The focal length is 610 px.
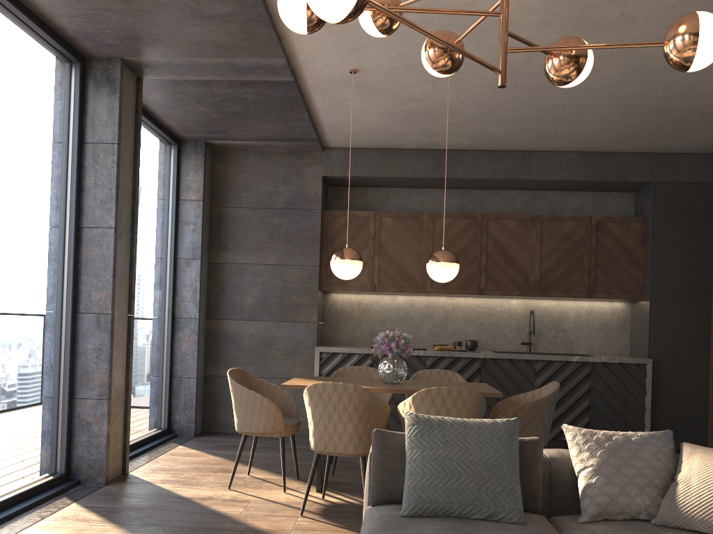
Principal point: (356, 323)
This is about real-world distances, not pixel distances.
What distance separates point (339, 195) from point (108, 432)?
378cm

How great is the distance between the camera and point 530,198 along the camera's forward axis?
6822mm

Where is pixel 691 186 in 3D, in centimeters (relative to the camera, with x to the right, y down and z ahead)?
(338, -138, 622)

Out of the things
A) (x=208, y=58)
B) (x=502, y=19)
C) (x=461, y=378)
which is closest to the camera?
(x=502, y=19)

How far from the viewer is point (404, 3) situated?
250 cm

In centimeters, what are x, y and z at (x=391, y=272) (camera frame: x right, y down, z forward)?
(38, -55, 656)

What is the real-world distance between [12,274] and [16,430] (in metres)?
0.95

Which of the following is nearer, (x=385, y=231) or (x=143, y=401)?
(x=143, y=401)

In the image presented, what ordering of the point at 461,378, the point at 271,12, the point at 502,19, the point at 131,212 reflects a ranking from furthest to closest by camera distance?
the point at 461,378 > the point at 131,212 > the point at 271,12 > the point at 502,19

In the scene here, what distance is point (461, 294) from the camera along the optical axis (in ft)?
21.4

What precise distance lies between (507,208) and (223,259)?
125 inches

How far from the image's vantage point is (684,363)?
244 inches

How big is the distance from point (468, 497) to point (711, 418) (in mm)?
4788

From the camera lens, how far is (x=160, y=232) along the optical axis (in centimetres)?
591

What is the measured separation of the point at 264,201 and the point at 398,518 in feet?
15.2

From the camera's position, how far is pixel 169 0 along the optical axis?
3.53m

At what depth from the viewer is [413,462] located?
2677mm

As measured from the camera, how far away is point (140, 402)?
5571 millimetres

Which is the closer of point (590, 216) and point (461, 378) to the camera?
point (461, 378)

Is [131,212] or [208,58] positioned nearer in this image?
[208,58]

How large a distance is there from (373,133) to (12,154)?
330 cm

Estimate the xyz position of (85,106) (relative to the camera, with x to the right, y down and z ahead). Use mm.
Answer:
(-1904, -1531, 4327)

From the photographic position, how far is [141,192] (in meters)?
5.45
